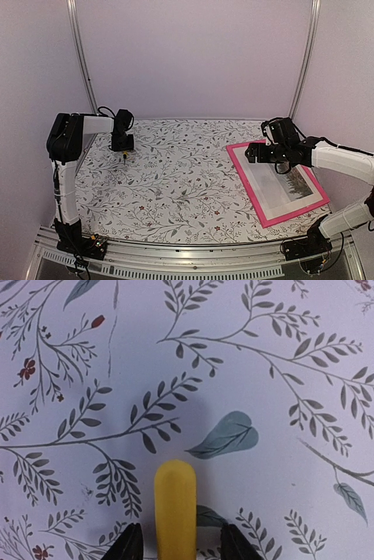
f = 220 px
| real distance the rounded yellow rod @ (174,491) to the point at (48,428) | 75 millimeters |
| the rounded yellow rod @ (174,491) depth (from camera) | 85 millimeters |
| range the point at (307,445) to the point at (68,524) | 130 millimeters |
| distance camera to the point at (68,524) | 99 millimeters |
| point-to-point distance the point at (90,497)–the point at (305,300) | 156 millimeters |
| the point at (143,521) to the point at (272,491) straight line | 63 millimeters |
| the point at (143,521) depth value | 97 millimeters |
